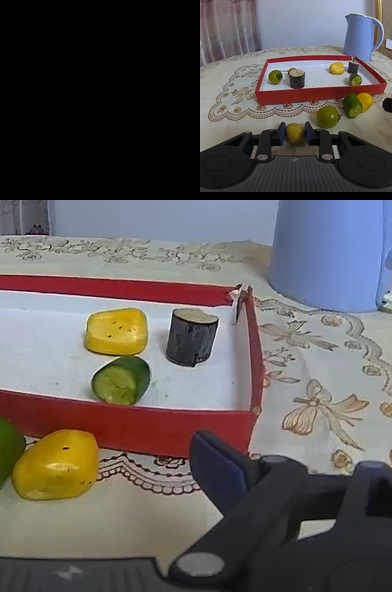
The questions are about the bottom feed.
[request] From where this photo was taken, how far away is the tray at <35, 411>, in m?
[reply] Looks like 0.233 metres.
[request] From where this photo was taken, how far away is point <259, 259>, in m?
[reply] Looks like 0.599 metres.
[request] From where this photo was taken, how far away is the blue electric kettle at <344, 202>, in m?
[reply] Looks like 0.420 metres.
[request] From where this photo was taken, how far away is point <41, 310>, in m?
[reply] Looks like 0.395 metres.
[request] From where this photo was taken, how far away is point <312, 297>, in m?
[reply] Looks like 0.472 metres.
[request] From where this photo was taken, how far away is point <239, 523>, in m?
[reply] Looks like 0.075 metres.
